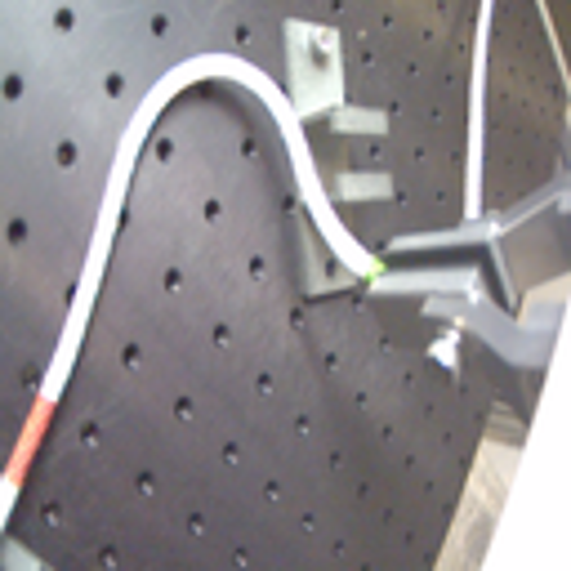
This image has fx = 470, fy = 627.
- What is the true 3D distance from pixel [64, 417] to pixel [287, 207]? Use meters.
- Best guess: 0.108 m.
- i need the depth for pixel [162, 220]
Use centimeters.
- 15.8 cm, roughly.
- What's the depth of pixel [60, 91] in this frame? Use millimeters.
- Close to 135 mm.
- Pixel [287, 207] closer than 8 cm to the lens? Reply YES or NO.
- NO
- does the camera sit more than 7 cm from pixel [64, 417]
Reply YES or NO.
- YES
